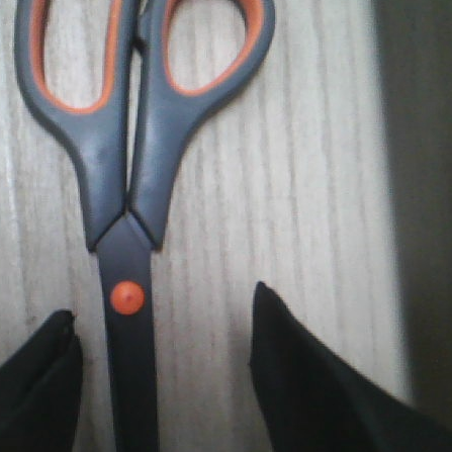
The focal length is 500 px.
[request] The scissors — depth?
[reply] 151 mm
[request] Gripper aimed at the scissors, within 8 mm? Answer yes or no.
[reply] no
